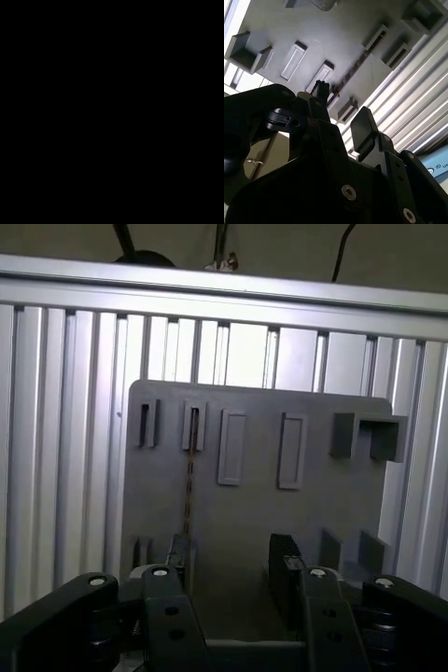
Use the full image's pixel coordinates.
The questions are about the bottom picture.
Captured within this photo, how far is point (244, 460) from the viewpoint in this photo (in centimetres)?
28.9

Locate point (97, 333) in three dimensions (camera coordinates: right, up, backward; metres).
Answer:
(-0.098, 0.089, -0.281)

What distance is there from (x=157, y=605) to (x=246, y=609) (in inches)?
9.19

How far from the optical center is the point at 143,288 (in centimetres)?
28.4

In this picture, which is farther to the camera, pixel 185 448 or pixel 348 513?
pixel 348 513

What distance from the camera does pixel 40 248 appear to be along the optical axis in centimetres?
99.7

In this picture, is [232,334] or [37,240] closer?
[232,334]

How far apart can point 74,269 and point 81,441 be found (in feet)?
0.432

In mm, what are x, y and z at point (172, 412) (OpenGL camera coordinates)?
(-40, 27, -280)

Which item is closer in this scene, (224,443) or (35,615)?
(35,615)

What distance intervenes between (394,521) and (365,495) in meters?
0.038

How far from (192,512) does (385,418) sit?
15.7 cm

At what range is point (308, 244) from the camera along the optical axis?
1.049 metres

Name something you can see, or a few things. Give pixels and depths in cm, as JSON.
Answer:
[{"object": "grey fixture plate", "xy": [313, 505], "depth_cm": 29.7}]

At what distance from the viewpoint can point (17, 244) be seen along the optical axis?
99.1 cm

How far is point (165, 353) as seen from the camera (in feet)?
0.940

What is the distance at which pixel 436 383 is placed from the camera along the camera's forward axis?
30.6 cm

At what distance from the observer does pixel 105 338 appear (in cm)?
28.2
